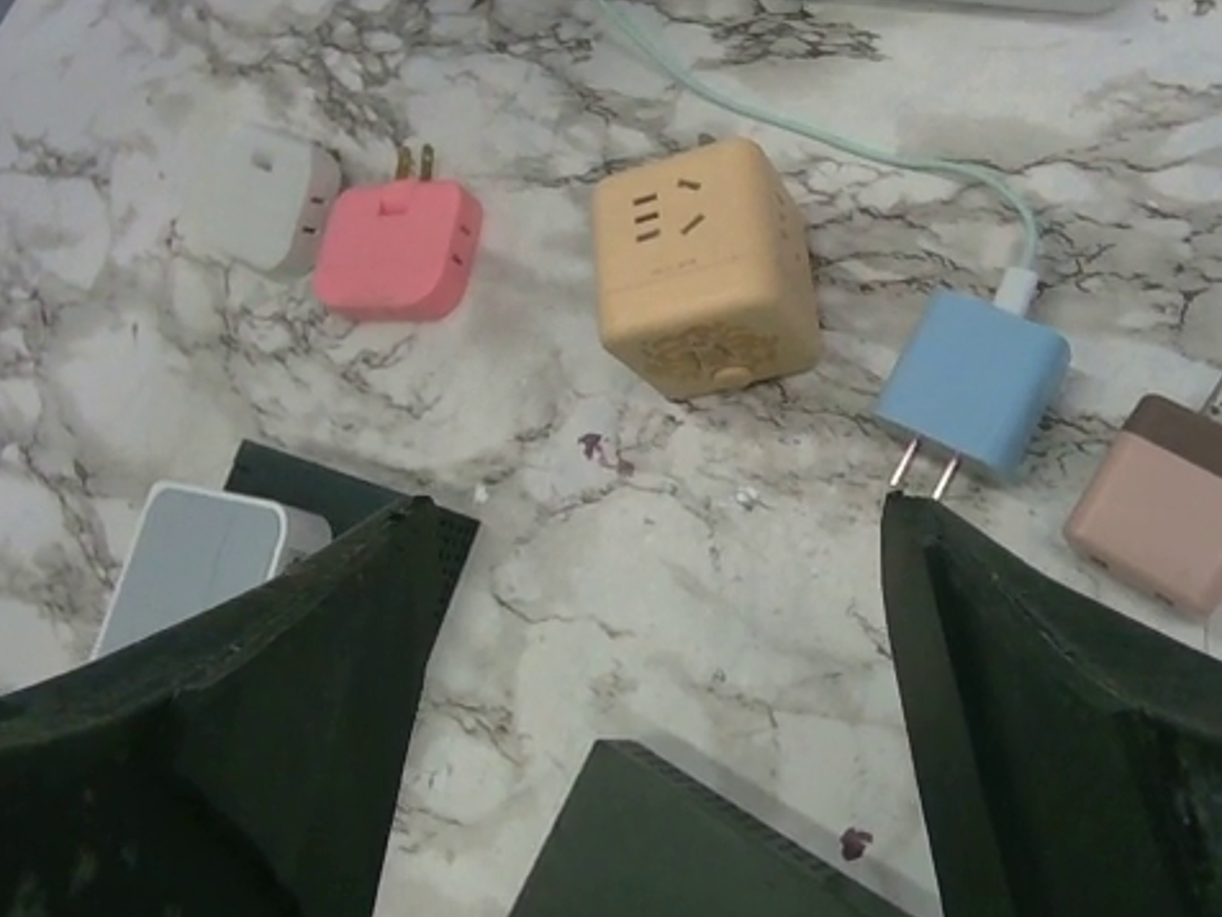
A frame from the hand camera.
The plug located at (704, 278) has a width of 6.6 cm.
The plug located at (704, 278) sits 28.5 cm from the camera.
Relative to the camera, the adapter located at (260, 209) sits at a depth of 42.1 cm.
